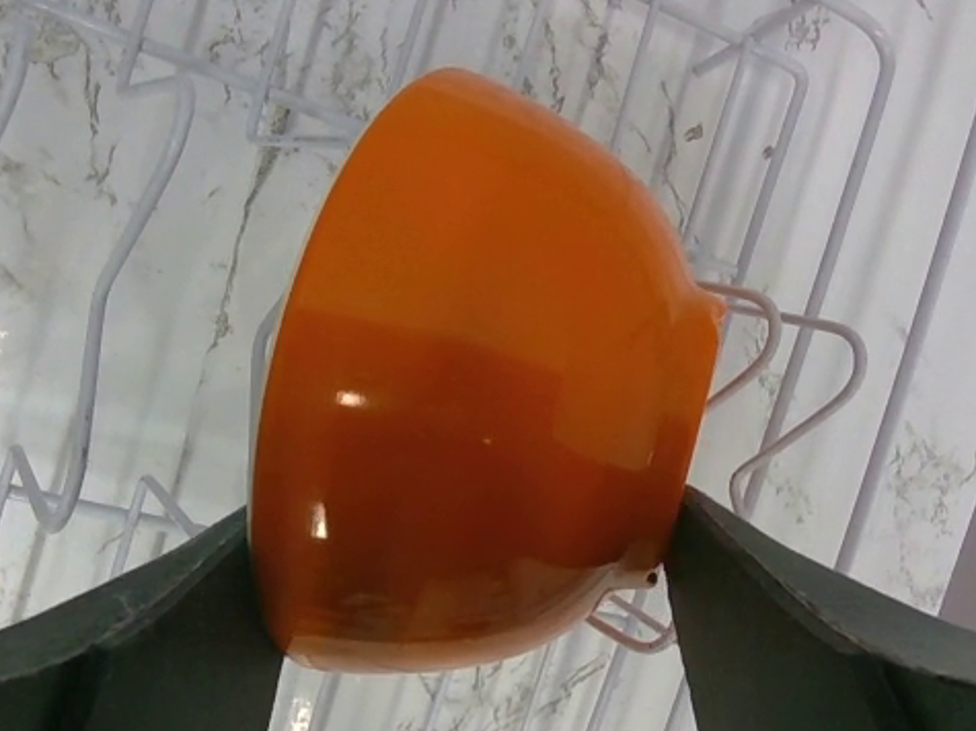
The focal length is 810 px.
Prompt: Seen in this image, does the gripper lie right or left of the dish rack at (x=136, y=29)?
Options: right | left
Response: right

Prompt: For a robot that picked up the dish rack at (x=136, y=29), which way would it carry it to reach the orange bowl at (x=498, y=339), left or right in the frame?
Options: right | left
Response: right

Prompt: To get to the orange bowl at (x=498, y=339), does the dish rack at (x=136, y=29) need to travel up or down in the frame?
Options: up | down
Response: down

